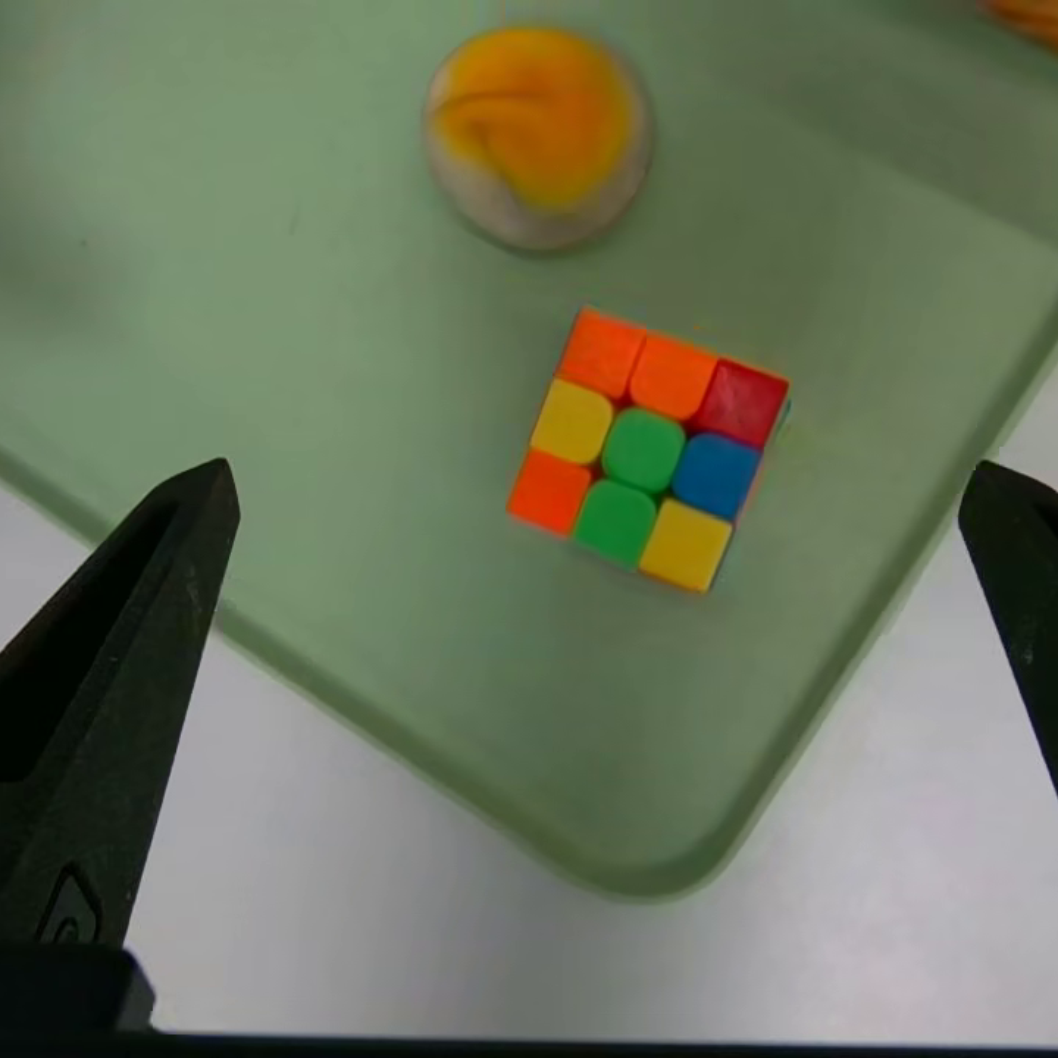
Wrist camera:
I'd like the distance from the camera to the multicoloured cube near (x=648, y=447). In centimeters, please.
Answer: 23.5 centimeters
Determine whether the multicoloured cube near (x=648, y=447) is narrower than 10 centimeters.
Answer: Yes
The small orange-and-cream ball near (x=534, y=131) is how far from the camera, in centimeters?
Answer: 25.5 centimeters
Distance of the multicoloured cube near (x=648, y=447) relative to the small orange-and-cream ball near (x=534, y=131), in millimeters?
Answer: 93 millimeters
